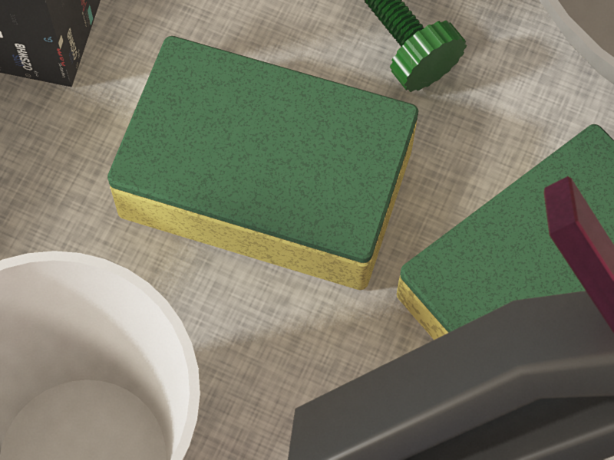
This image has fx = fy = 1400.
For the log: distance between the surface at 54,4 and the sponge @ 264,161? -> Looks like 9.2 cm.
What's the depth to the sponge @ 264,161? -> Looks like 48.6 cm.
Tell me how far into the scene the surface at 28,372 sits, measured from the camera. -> Estimated at 46.8 cm.
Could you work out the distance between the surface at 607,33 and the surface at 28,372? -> approx 25.0 cm
